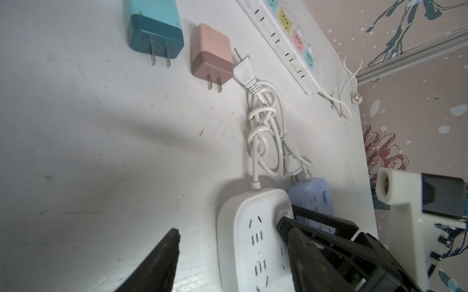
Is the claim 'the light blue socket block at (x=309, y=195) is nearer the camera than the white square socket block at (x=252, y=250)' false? yes
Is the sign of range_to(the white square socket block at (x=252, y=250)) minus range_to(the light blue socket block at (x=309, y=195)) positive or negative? negative
